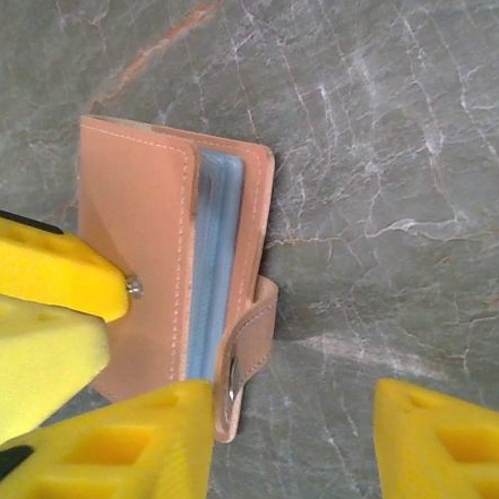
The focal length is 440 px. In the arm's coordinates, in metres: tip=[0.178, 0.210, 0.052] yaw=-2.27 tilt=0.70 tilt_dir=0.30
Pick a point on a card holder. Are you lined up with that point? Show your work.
Card holder: at (142, 170)
Spot straight below the gripper: (374, 346)
Gap right in the image ~ -0.066 m
Gap up in the image ~ 0.050 m
Image right, in the arm's axes = (cos(yaw), sin(yaw)) = (cos(-2.27), sin(-2.27)) = (-0.644, -0.765)
Image up, in the arm's axes = (-sin(yaw), cos(yaw)) = (0.765, -0.644)
Move = gap right * image right + gap up * image up = -0.066 * (-0.644, -0.765) + 0.050 * (0.765, -0.644) = (0.081, 0.018) m
New position = tip + move = (0.178, 0.210) + (0.081, 0.018) = (0.259, 0.228) m
Length of the move = sqrt(0.081**2 + 0.018**2) = 0.083 m
Lined up (within 0.02 m)? 0.083 >= 0.02, so no
